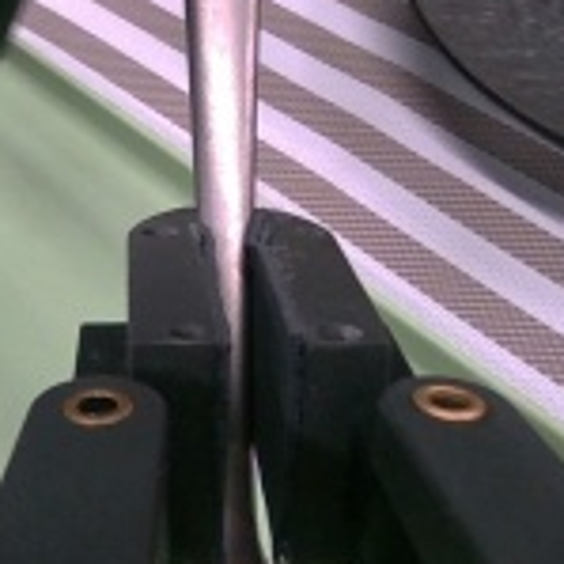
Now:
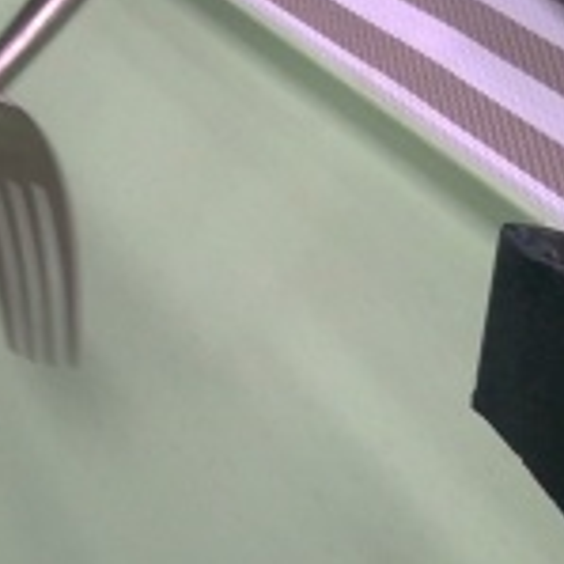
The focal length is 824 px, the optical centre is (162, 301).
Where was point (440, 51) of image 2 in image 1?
[326, 167]
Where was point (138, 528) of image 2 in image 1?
out of view
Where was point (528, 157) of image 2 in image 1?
[414, 271]
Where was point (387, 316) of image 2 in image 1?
hidden
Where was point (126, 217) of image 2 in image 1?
[30, 340]
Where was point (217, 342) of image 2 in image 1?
hidden
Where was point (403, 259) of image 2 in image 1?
hidden
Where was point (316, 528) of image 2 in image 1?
out of view
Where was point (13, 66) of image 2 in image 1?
out of view
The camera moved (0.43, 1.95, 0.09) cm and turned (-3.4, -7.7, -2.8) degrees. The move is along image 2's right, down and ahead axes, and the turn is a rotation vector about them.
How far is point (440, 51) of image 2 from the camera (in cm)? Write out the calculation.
In image 1: (326, 167)
Lens distortion: small
With the camera's turn undone = (326, 167) rotated by (3.4, 7.7, 2.8) degrees = (456, 122)
Disparity in y = 122 − 51 = 71 px
Pixels from centre = 122 − 301 = -179 px
Depth = (focal length × move down − pixels from centre × move ahead) ÷ disparity = (824 × 1.95 − (-179) × 0.09) ÷ 71 = (1606.8 − (-16.11)) ÷ 71 = 1622.91 ÷ 71 = 22.9 cm
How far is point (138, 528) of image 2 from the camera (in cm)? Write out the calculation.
In image 1: out of view, so can't triangulate
Depth ≈ 18.8 cm
